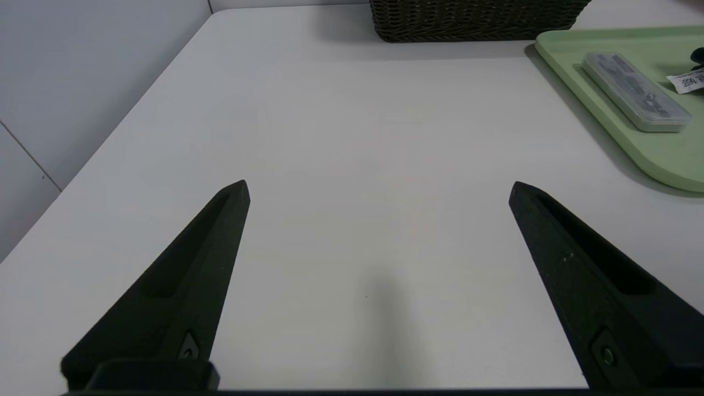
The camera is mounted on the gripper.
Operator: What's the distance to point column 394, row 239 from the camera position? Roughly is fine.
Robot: around 0.23 meters
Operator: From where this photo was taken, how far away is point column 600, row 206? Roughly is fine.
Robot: around 0.24 meters
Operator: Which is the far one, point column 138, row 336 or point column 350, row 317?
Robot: point column 350, row 317
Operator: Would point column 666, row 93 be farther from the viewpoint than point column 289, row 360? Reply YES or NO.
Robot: YES
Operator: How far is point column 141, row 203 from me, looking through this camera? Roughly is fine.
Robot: around 0.26 meters
